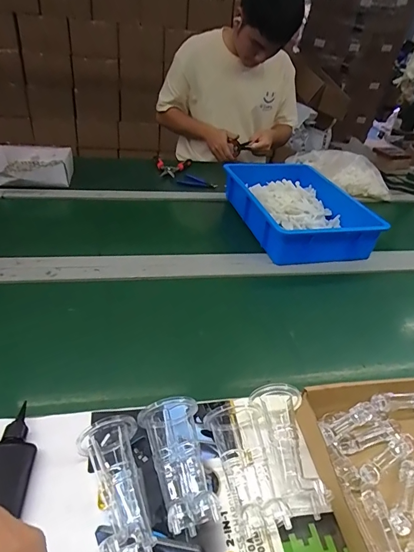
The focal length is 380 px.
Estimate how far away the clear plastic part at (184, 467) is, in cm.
42.7
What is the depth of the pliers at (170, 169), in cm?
128.2
